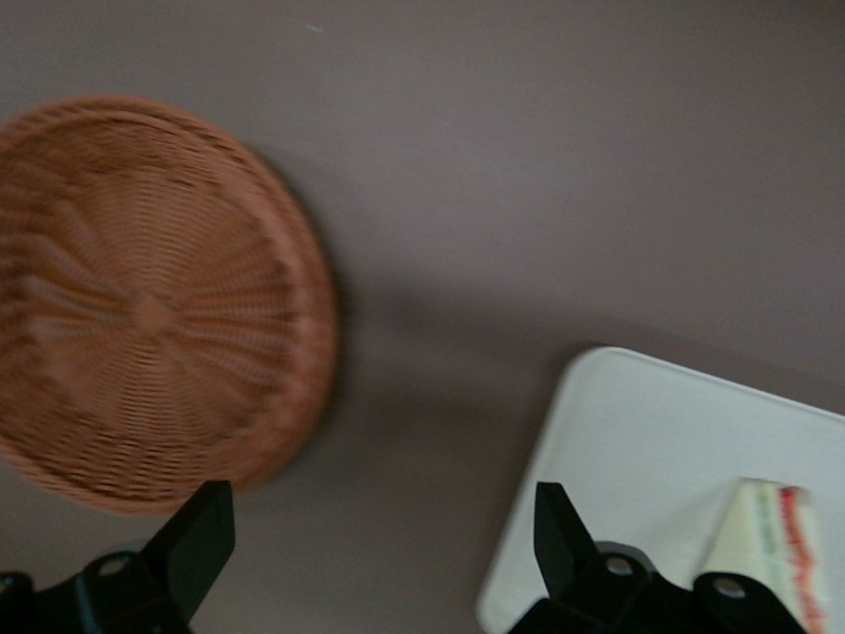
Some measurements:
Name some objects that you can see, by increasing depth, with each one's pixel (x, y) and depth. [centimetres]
1. white cutting board: [651, 455], 38.7 cm
2. brown wicker basket: [168, 318], 38.9 cm

